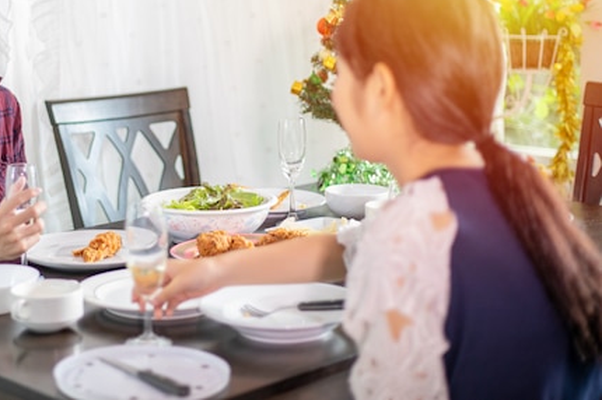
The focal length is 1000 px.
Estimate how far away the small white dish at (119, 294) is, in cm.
153.6
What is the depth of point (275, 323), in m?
1.396
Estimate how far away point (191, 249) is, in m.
1.812
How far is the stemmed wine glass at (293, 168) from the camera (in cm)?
206.4
